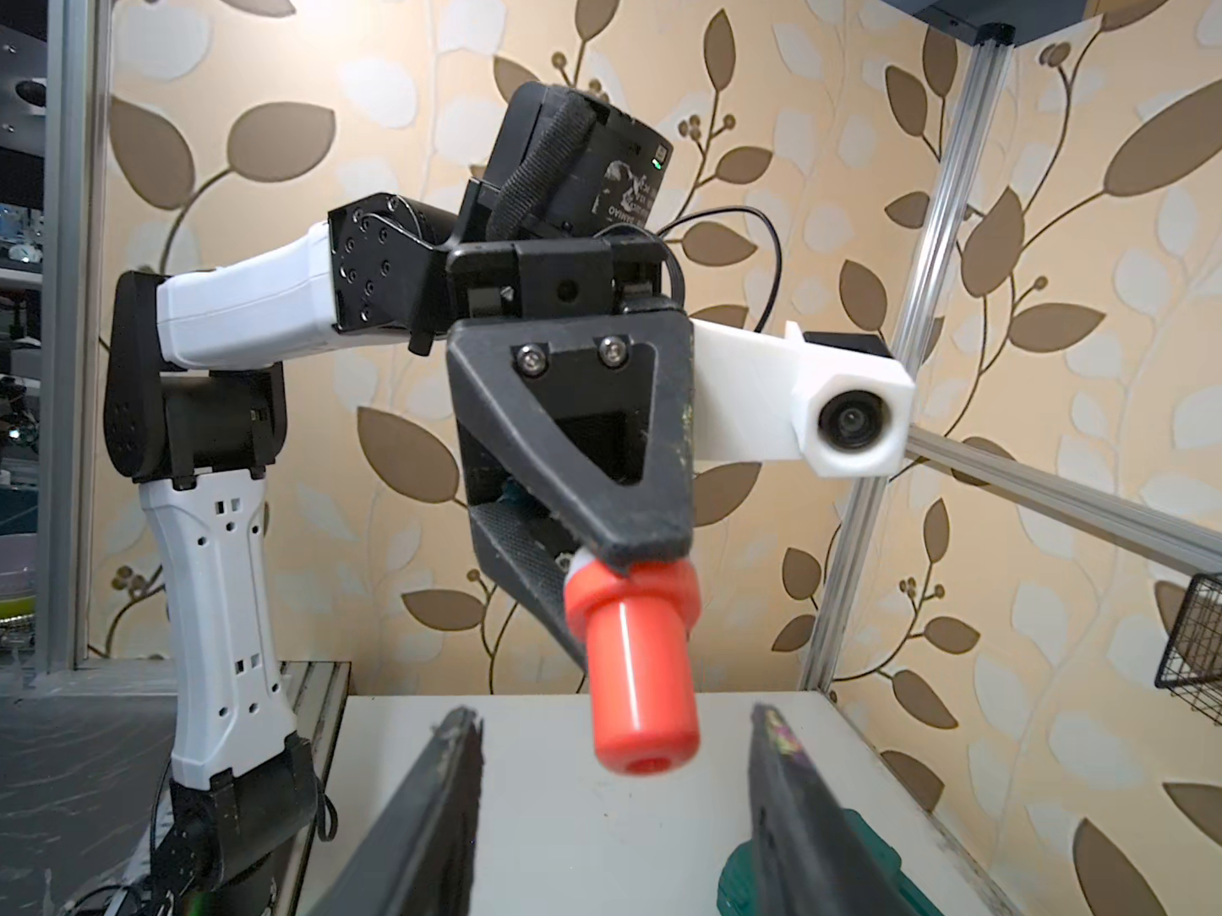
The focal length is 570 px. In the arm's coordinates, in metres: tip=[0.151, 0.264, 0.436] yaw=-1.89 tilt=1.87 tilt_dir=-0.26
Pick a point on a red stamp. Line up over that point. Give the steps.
Red stamp: pixel (637, 671)
Where the gripper would land: (618, 746)
Offset right in the picture ≈ 0.001 m
Offset up in the picture ≈ 0.001 m
Picture right, in the arm's axes = (cos(yaw), sin(yaw)) = (cos(-1.89), sin(-1.89)) = (-0.314, -0.949)
Picture up, in the arm's axes = (-sin(yaw), cos(yaw)) = (0.949, -0.314)
Move = offset right × picture right + offset up × picture up = 0.001 × (-0.314, -0.949) + 0.001 × (0.949, -0.314) = (0.001, -0.001) m
Target = tip + move = (0.151, 0.264) + (0.001, -0.001) = (0.152, 0.263) m
Distance to move = √(0.001² + (-0.001)²) = 0.001 m
Already lined up (within 0.02 m)? 0.001 < 0.02, so yes
